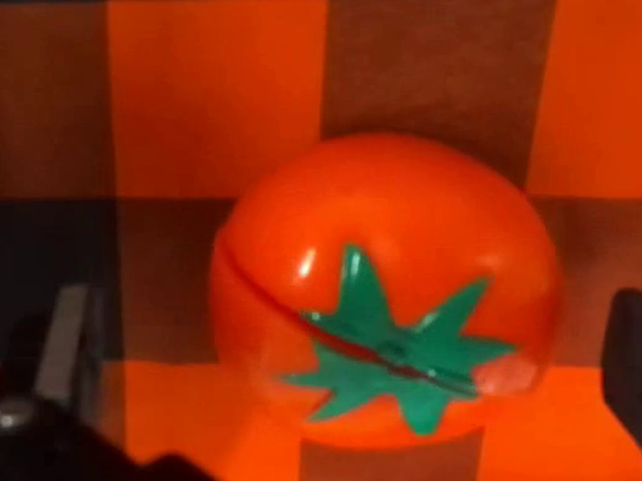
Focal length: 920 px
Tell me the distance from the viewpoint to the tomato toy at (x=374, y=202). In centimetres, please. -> about 16.1 cm
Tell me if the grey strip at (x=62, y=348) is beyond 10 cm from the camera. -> yes
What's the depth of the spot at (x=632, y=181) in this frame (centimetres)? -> about 19.3 cm
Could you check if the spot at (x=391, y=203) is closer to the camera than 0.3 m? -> yes
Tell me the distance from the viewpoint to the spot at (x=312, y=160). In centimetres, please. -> about 16.7 cm
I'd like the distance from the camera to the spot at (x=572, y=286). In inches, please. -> about 8.0 in
